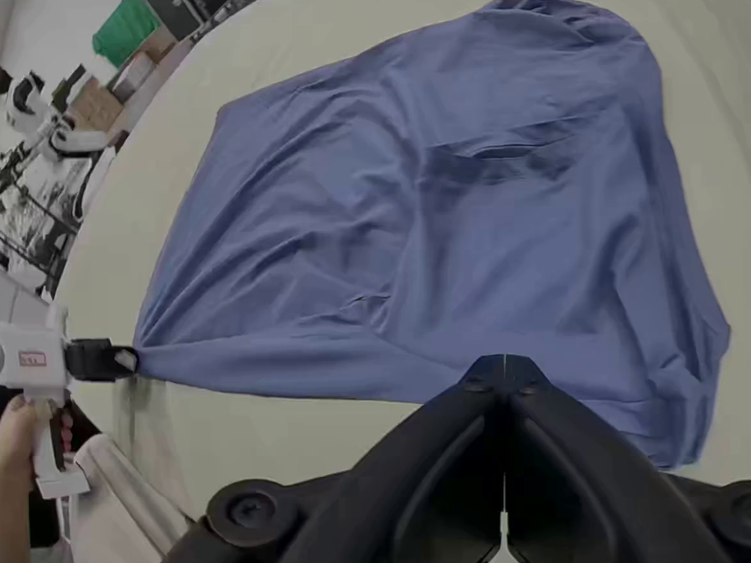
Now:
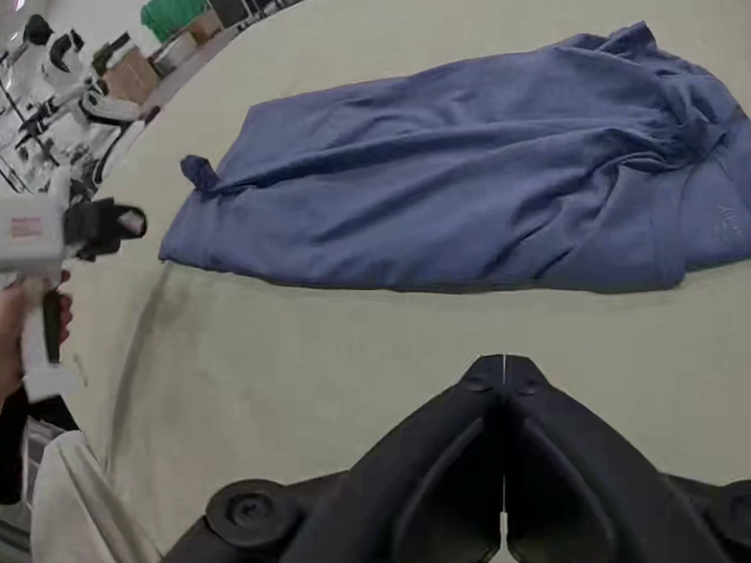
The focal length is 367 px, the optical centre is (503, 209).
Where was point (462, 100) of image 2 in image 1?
[400, 67]
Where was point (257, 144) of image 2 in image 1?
[230, 140]
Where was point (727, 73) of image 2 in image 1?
[636, 12]
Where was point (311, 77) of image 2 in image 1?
[270, 71]
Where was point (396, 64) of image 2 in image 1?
[345, 47]
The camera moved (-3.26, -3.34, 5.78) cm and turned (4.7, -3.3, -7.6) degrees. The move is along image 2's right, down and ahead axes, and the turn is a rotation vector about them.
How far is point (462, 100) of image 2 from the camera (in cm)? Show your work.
Same point in image 1: (400, 67)
Lens distortion: too large to triangulate
Depth by eye ≈ 38.5 cm
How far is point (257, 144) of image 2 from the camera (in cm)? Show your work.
Same point in image 1: (230, 140)
Lens distortion: too large to triangulate
Depth by eye ≈ 45.5 cm
